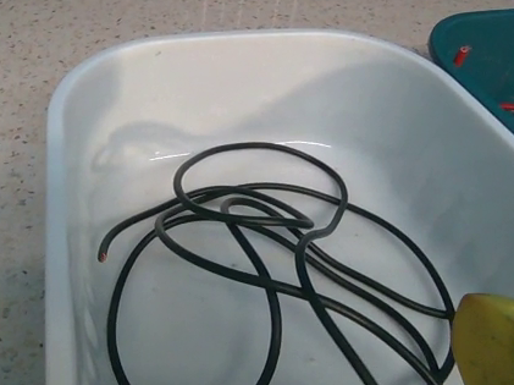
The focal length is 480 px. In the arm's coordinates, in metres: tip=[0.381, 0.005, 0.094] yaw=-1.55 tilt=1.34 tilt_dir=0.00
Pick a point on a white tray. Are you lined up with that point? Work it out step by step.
White tray: pixel (424, 158)
Going straight down, the gripper lands: below the picture
Gap right in the picture: about 0.096 m
Gap up in the picture: about 0.108 m
Picture right, in the arm's axes = (cos(yaw), sin(yaw)) = (cos(-1.55), sin(-1.55)) = (0.021, -1.000)
Picture up, in the arm's axes = (-sin(yaw), cos(yaw)) = (1.000, 0.021)
Move = gap right * picture right + gap up * picture up = 0.096 * (0.021, -1.000) + 0.108 * (1.000, 0.021) = (0.110, -0.094) m
Goal = tip + move = (0.381, 0.005) + (0.110, -0.094) = (0.491, -0.089) m
Distance to move = sqrt(0.110^2 + (-0.094)^2) = 0.145 m
Lined up (within 0.02 m)? 0.145 >= 0.02, so no
